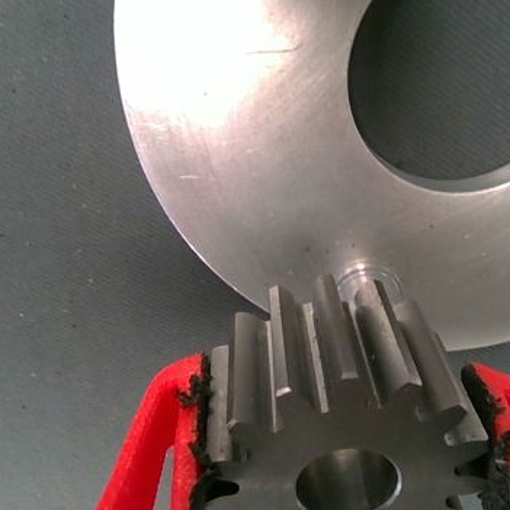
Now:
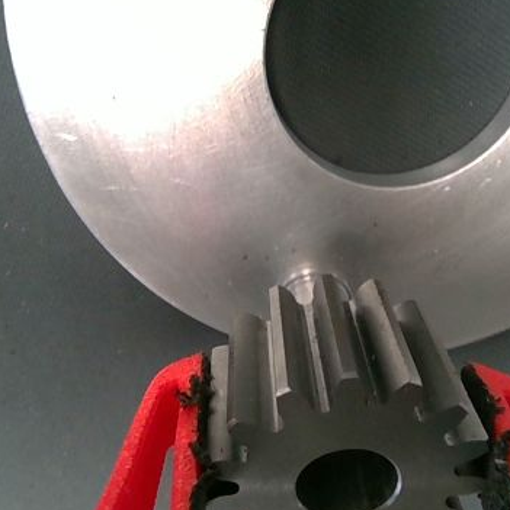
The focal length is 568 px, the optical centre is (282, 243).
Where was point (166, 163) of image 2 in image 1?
[244, 157]
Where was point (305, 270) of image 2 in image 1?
[361, 265]
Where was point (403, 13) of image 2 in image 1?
[475, 32]
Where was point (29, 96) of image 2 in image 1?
[126, 87]
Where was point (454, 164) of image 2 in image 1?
[508, 175]
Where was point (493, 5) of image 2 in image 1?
out of view
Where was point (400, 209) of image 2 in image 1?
[455, 214]
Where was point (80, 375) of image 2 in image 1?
[135, 352]
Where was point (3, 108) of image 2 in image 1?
[96, 96]
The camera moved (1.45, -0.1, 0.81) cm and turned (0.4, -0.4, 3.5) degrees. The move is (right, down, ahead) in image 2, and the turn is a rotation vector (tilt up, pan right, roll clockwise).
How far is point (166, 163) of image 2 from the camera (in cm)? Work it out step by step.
In image 1: (244, 157)
Lens distortion: small
Corrected for the turn = (244, 157) rotated by (-0.4, 0.4, -3.5) degrees = (243, 163)
Disparity in x = 243 - 166 = 77 px
Pixels from centre = 243 - 282 = -39 px
Depth = (focal length * move right - pixels from centre * move ahead) / disparity = (568 * 1.45 - (-39) * 0.81) / 77 = (823.6 - (-31.59)) / 77 = 855.19 / 77 = 11.1 cm
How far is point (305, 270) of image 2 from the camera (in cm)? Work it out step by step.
In image 1: (361, 265)
Lens distortion: small
Corrected for the turn = (361, 265) rotated by (-0.4, 0.4, -3.5) degrees = (366, 264)
Disparity in x = 366 - 305 = 61 px
Pixels from centre = 366 - 282 = 84 px
Depth = (focal length * move right - pixels from centre * move ahead) / disparity = (568 * 1.45 - 84 * 0.81) / 61 = (823.6 - 68.04) / 61 = 755.56 / 61 = 12.4 cm
